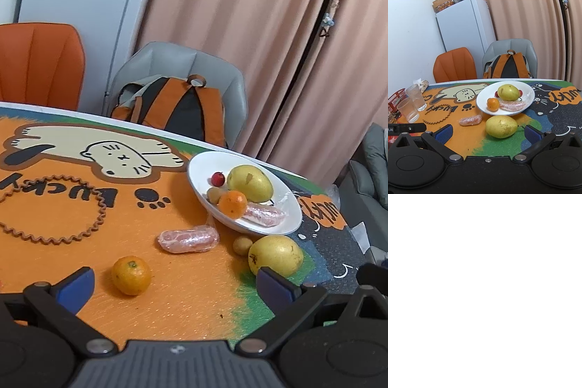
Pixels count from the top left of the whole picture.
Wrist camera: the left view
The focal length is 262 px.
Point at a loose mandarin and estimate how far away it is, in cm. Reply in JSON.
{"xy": [131, 275], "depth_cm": 23.9}
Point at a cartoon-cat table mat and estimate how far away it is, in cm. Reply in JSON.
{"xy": [172, 306], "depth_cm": 26.0}
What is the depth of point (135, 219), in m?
0.339
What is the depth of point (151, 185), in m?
0.404
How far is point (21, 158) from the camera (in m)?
0.359
